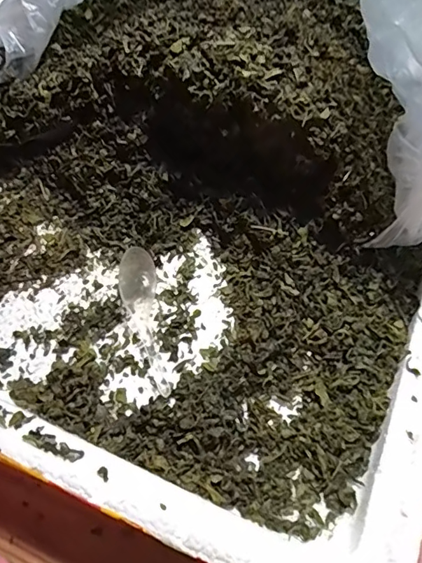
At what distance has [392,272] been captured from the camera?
1.267 ft

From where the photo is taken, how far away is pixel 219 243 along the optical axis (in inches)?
15.84

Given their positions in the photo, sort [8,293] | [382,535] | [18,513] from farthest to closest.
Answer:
[8,293] → [18,513] → [382,535]

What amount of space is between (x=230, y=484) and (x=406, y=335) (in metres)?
0.172

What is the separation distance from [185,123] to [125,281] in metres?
0.136

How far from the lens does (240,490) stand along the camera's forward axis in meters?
0.328

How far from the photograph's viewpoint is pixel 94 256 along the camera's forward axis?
0.393 meters

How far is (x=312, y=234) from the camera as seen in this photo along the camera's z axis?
38.4 cm

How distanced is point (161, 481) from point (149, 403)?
56 mm

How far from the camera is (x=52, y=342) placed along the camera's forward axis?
36.3 centimetres

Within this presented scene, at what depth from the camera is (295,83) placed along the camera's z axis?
0.341 metres

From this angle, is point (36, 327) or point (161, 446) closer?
point (161, 446)

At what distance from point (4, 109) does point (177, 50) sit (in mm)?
152

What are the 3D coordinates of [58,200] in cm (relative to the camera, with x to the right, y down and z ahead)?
(-13.5, -7.1, 40.7)

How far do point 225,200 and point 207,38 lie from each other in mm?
124

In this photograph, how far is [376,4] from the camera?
303 mm

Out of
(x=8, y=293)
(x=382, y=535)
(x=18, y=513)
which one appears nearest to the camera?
(x=382, y=535)

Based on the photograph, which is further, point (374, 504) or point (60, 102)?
point (60, 102)

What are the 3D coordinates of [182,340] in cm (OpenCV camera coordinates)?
(-2.3, 4.6, 37.3)

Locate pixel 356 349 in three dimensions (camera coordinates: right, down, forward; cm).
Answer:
(10.9, 5.1, 36.8)

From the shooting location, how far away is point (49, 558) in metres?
0.336

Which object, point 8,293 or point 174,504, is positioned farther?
point 8,293

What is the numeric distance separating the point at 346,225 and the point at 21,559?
343 mm
